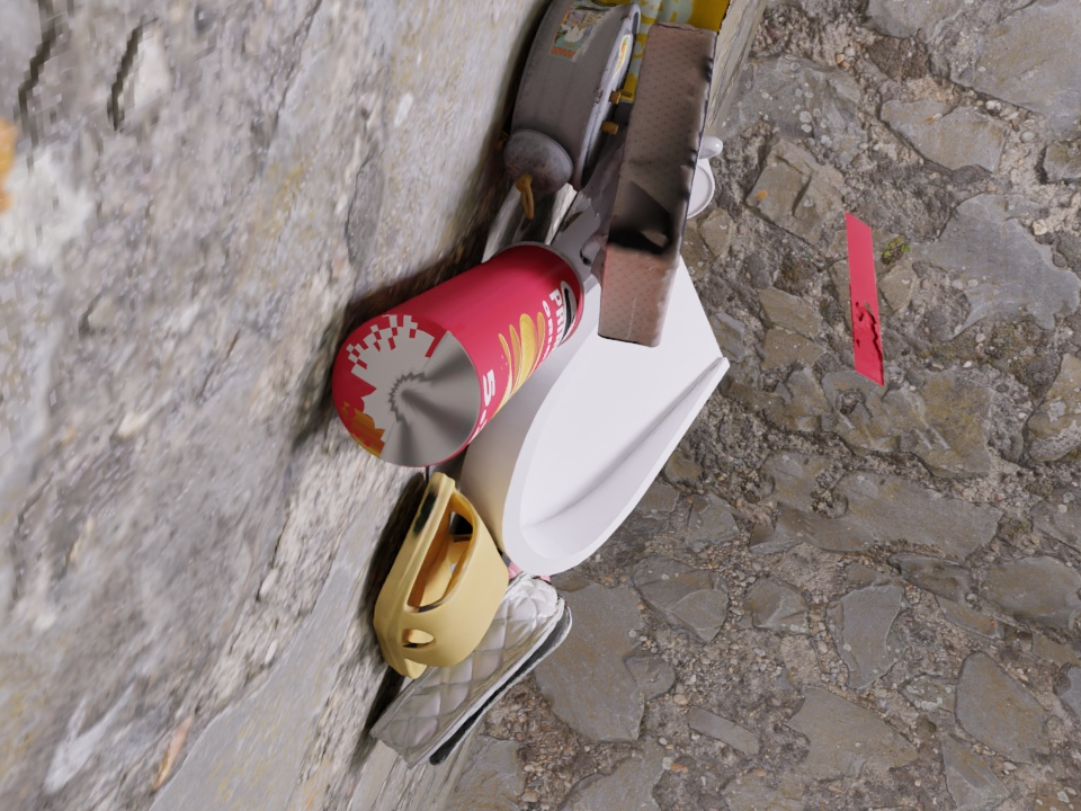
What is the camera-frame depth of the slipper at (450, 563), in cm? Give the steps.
Edges: (474, 506), (400, 675)
True span parallel to the image plane ≈ 13.7 cm
Apparent span = √((474 − 400)² + (675 − 506)²) = 184 px
Focal length ≈ 1030 px
Depth = focal length × true span / apparent span = 1030 × 13.7 / 184 = 76.7 cm
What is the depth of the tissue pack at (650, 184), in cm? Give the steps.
Edges: (681, 24), (619, 340)
True span parallel to the image plane ≈ 19.3 cm
Apparent span = √((681 − 619)² + (340 − 24)²) = 322 px
Depth = focal length × true span / apparent span = 1030 × 19.3 / 322 = 61.7 cm
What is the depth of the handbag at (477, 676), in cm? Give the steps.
Edges: (394, 751), (557, 590)
True span parallel to the image plane ≈ 20.8 cm
Apparent span = √((557 − 394)² + (751 − 590)²) = 229 px
Depth = focal length × true span / apparent span = 1030 × 20.8 / 229 = 93.6 cm
